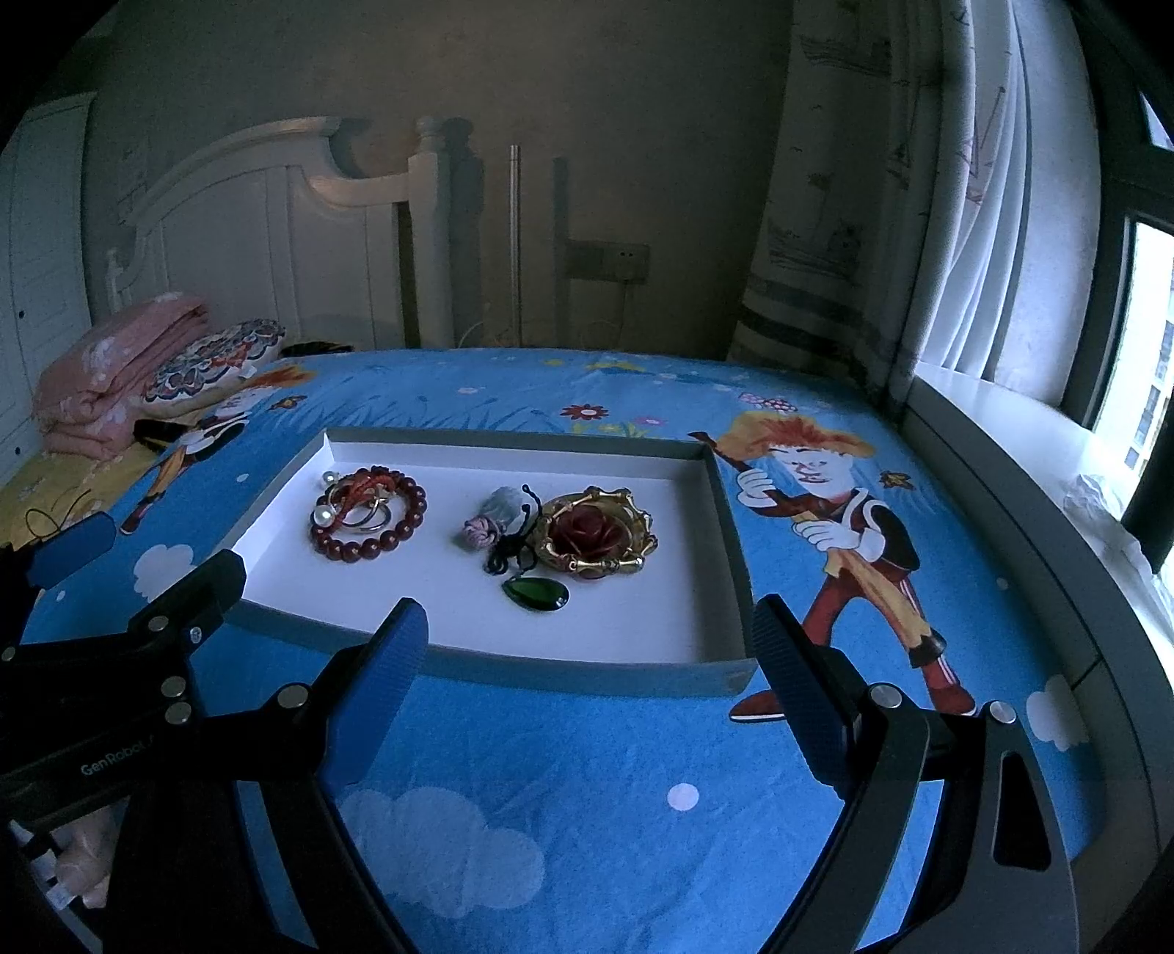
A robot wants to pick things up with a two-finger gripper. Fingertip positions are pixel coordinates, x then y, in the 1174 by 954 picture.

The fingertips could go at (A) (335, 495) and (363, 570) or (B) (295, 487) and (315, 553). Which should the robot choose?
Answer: A

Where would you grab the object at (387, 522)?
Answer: [[307, 541], [431, 492]]

